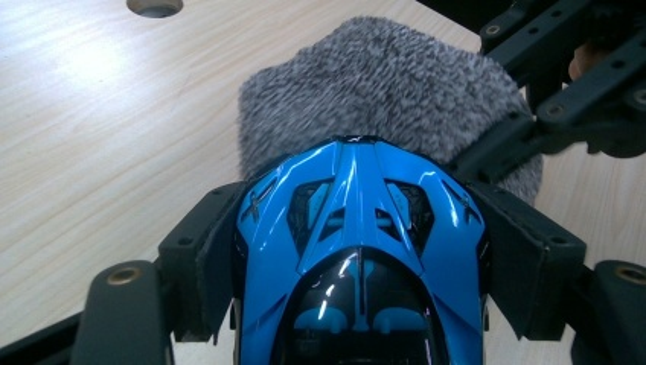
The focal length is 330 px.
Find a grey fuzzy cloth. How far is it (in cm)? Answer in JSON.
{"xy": [380, 81], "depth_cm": 11.2}
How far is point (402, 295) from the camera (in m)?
0.07
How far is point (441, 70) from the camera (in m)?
0.11
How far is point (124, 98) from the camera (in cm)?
24.7
